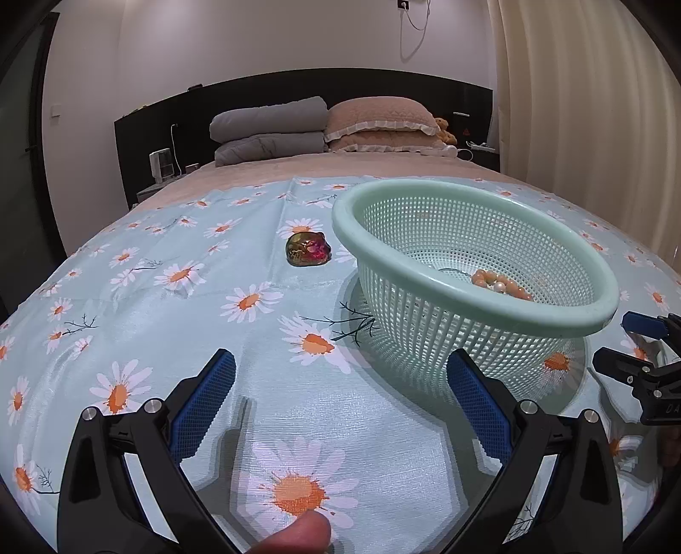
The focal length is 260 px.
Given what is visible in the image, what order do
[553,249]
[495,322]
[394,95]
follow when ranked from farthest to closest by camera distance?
[394,95] > [553,249] > [495,322]

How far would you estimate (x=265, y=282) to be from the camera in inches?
9.07

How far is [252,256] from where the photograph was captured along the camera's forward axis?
27.0 cm

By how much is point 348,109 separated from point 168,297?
1432 millimetres

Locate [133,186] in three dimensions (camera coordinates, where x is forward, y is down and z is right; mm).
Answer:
(1501, -718, -1626)

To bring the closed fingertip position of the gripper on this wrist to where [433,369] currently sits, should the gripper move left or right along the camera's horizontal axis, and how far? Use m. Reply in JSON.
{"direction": "right", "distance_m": 0.056}

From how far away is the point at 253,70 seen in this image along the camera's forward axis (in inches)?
50.86

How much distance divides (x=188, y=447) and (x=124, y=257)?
380 millimetres

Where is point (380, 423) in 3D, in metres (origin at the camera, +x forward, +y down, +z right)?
(0.117, 0.074, 0.021)

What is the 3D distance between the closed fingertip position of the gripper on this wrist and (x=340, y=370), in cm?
2.5

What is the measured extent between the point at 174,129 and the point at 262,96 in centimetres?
68.0

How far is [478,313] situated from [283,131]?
1388 mm

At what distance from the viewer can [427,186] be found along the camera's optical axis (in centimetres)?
23.5

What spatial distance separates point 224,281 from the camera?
0.23 m

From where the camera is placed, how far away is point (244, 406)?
12.4 centimetres

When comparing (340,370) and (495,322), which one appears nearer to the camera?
(495,322)

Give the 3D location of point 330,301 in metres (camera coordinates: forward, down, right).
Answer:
(0.208, 0.019, -0.008)

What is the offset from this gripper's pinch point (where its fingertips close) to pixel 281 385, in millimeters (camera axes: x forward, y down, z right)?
(6, 26, -32)

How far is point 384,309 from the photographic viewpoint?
0.14 meters

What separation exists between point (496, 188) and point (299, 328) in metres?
0.62

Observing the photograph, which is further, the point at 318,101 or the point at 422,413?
the point at 318,101

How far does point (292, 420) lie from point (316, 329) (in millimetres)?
72

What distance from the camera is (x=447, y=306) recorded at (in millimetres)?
87

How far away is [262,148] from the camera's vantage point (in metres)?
1.19

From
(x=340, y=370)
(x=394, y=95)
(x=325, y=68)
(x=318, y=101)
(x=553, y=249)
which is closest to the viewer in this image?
(x=340, y=370)

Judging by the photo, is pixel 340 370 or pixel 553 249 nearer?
pixel 340 370

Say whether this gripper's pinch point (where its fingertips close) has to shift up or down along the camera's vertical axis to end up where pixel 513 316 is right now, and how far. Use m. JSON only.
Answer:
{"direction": "up", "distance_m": 0.021}
